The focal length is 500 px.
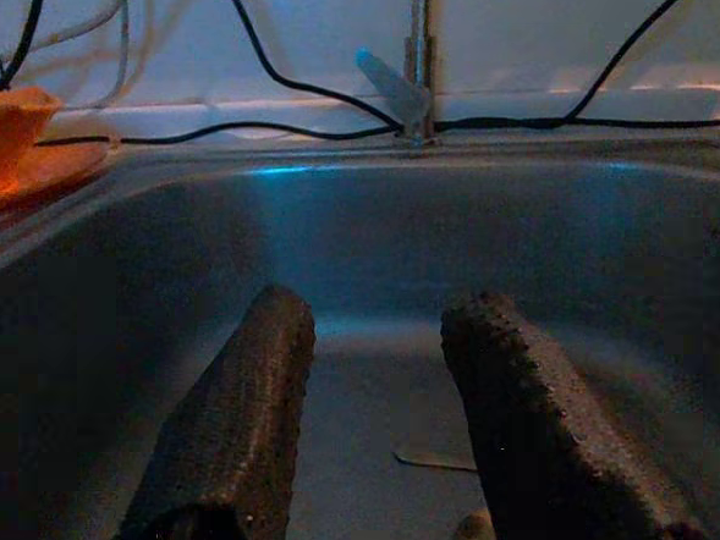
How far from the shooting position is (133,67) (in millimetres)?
465

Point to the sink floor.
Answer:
(434,458)

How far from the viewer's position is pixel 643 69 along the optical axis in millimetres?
449

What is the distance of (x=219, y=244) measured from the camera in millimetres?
408

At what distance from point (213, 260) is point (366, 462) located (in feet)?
0.661

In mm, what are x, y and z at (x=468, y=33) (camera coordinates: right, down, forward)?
(99, -215, 446)

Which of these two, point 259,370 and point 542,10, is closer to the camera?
point 259,370

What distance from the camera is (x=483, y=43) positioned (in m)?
0.449

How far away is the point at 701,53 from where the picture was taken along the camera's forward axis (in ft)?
1.445

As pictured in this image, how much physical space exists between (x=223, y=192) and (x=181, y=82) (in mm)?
150

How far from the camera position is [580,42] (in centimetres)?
44.3

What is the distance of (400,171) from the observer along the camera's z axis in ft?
1.327

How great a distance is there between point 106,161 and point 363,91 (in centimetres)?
23.3

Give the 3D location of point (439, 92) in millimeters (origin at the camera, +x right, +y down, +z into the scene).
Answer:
(76, -171, 473)

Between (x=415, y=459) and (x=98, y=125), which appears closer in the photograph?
(x=415, y=459)

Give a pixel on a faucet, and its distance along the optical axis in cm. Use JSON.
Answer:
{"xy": [418, 70], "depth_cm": 41.2}

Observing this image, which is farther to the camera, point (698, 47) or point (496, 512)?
point (698, 47)

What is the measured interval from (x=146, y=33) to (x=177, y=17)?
0.035m

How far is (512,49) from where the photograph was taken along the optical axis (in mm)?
450
